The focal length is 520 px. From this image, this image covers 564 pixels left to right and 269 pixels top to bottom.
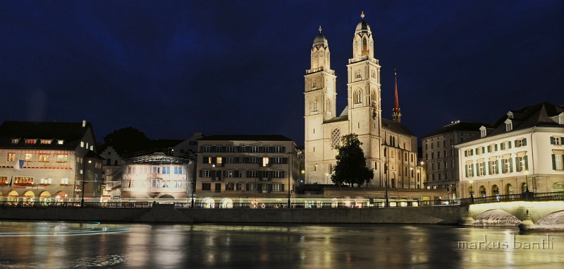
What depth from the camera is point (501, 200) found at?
53.6 meters

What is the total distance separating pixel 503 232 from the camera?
4628 centimetres

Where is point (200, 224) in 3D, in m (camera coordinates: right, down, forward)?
(-9.66, 10.71, 61.47)

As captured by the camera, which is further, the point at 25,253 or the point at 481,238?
the point at 481,238

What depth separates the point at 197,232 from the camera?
44625 mm

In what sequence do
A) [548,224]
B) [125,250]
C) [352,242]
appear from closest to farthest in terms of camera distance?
1. [125,250]
2. [352,242]
3. [548,224]

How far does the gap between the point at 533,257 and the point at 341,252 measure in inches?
372

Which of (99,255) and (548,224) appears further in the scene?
(548,224)

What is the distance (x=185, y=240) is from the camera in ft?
117

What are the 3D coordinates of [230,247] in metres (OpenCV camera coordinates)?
(-3.08, 6.70, 30.77)

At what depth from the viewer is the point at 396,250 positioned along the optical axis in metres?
29.4

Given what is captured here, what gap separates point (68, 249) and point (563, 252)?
2669 centimetres

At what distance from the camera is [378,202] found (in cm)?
7638

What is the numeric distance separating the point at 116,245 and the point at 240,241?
26.3 feet

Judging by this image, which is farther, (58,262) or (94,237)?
(94,237)

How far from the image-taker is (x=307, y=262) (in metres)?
23.4

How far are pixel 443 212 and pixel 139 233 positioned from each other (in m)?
37.7

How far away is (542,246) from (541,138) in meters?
36.7

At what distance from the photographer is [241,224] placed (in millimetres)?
64938

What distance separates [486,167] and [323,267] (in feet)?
191

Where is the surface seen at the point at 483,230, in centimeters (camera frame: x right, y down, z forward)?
(1954, 927, 5009)

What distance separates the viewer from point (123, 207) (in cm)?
7044

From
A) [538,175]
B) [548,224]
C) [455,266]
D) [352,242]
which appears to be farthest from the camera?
[538,175]
